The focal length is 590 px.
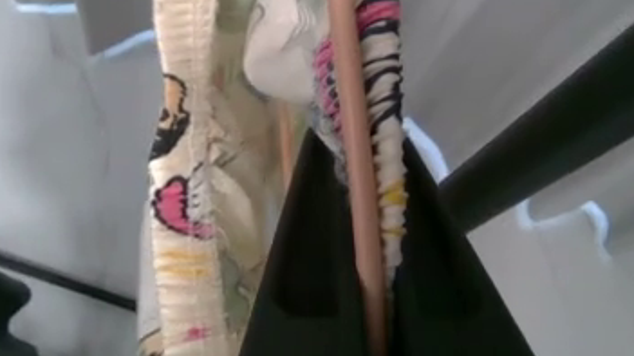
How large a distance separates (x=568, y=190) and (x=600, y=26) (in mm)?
476

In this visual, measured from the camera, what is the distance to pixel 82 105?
1138 mm

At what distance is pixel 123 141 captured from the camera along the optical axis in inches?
44.64

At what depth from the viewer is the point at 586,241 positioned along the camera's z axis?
130.3 centimetres

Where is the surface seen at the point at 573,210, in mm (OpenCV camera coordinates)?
(567, 71, 1304)

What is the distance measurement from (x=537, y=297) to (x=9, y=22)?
1.229 metres

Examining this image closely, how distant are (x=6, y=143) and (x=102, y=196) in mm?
206

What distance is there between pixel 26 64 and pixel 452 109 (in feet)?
2.750

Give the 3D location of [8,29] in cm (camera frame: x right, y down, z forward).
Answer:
(-62.9, -30.1, 115.4)

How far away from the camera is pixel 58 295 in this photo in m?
1.009

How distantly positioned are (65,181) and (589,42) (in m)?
0.916

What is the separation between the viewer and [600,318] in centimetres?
125.2

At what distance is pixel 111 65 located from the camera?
1.182 m

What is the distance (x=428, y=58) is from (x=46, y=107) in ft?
2.408

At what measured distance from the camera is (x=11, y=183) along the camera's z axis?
1.057m

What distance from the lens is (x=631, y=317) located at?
127.0 cm

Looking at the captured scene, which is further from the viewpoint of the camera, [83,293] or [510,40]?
[83,293]

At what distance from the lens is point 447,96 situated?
104.3 cm

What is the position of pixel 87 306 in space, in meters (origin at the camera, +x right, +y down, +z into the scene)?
(-0.399, 0.223, 1.013)
